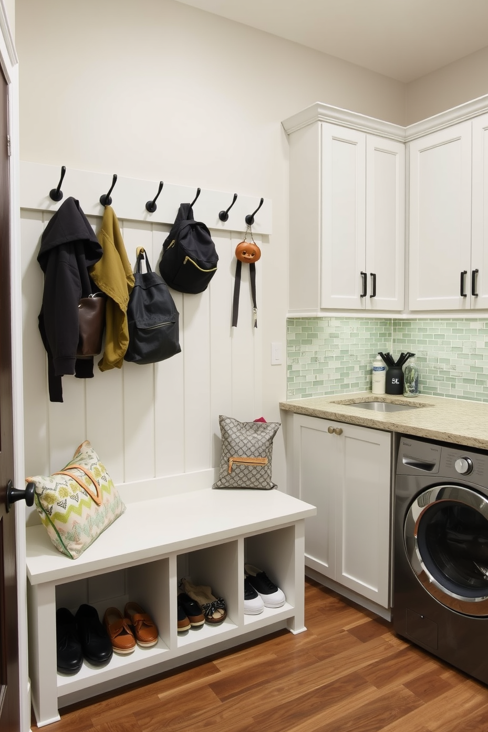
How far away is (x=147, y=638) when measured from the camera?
202cm

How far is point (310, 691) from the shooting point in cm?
195

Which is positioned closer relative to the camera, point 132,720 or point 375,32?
point 132,720

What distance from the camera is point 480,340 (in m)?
2.87

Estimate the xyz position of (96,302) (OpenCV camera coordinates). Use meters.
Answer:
(-0.56, -0.24, 2.09)

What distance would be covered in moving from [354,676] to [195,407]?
1275 millimetres

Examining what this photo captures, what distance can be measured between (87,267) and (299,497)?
5.12 feet

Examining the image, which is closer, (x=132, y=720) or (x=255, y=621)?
(x=132, y=720)

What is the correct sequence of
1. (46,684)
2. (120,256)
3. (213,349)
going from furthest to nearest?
(213,349)
(120,256)
(46,684)

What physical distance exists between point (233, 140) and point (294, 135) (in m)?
0.35

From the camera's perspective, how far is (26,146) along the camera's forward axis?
211cm

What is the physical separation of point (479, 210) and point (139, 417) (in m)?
1.83

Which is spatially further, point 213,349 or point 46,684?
point 213,349

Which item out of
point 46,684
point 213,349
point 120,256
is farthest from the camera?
point 213,349

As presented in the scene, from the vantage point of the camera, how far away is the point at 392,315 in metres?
2.91

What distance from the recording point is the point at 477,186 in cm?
253

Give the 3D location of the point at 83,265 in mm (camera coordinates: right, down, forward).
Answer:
(-600, -375, 2040)

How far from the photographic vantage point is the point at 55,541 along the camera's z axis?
1862 mm

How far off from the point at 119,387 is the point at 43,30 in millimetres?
1432

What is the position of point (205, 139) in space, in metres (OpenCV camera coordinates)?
(-0.18, -1.06, 2.54)

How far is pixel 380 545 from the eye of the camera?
91.7 inches

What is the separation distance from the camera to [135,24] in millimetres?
2337

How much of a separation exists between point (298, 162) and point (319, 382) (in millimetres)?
1158
